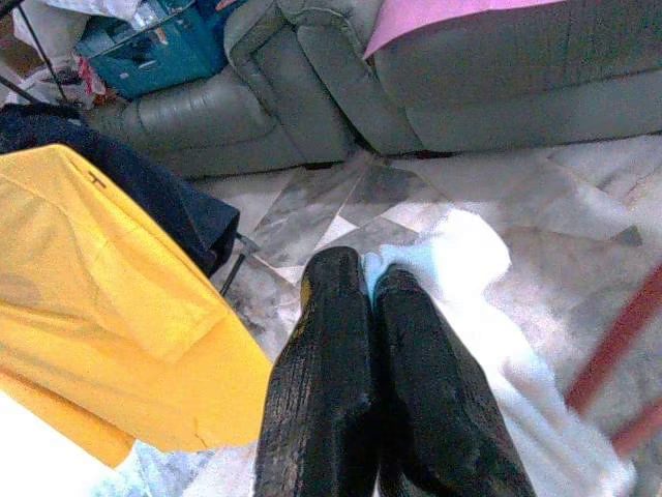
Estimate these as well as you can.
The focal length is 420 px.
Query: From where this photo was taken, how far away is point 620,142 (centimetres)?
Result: About 95.4 cm.
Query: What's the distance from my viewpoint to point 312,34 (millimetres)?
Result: Estimated at 969 mm.
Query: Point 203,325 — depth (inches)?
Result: Somewhere near 22.0 in.
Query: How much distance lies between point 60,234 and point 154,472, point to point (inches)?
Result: Around 29.8 in.
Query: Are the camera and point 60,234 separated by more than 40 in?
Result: No.
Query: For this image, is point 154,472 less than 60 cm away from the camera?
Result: No.
